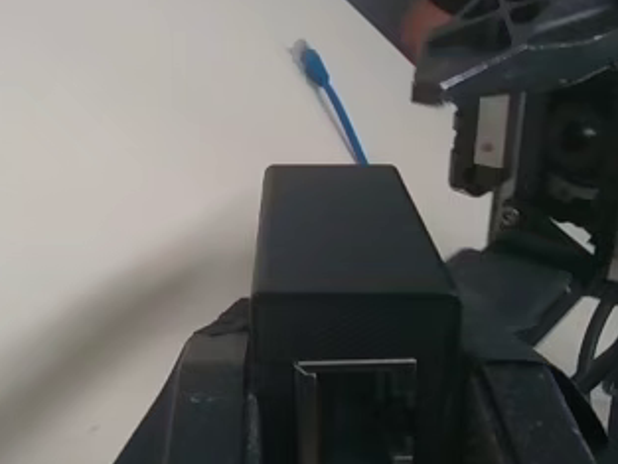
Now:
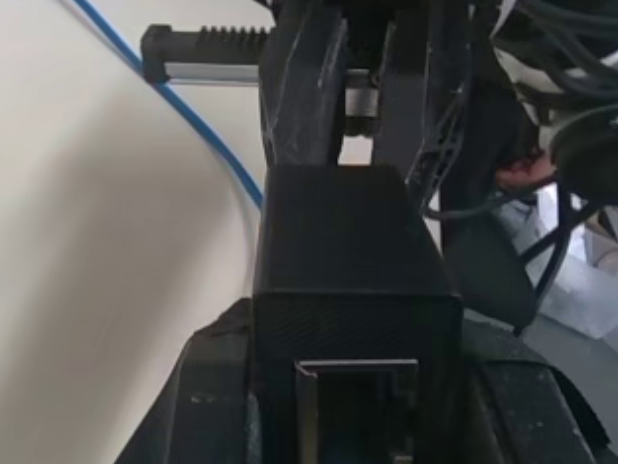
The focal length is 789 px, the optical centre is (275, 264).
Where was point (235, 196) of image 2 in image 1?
hidden
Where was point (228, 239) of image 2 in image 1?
hidden
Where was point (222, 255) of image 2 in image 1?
hidden
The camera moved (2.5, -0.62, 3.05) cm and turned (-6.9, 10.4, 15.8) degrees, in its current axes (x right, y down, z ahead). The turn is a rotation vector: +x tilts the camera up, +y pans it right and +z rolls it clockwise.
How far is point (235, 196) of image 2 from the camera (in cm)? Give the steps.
In image 1: hidden, so can't triangulate
Depth by eye ≈ 36.6 cm
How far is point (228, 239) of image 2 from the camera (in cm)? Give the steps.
In image 1: hidden, so can't triangulate
Depth by eye ≈ 33.2 cm
